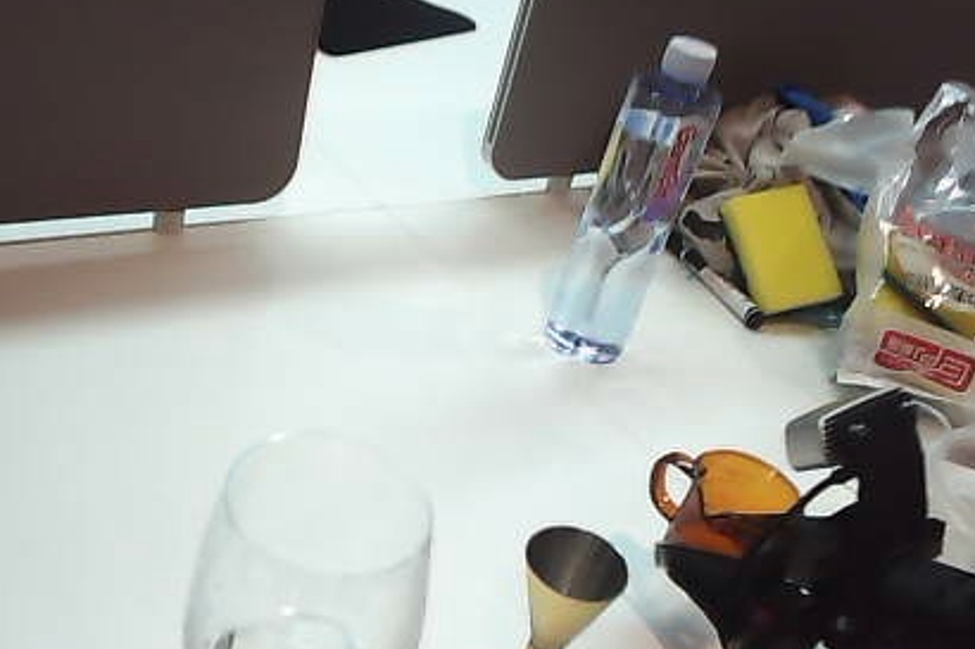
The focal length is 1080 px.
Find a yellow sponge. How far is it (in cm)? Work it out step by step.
Position in the image: (778, 246)
Edge pixels: (761, 193), (800, 305)
Apparent size = √((800 − 761)² + (305 − 193)²) = 119 px
Physical size ≈ 10.0 cm
Distance from the camera = focal length × physical size / apparent size = 1080 × 10.0 / 119 = 90.8 cm
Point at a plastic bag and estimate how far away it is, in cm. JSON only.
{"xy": [933, 312], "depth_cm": 83.9}
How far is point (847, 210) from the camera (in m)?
0.934
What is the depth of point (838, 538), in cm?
50.7
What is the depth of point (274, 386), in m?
0.708
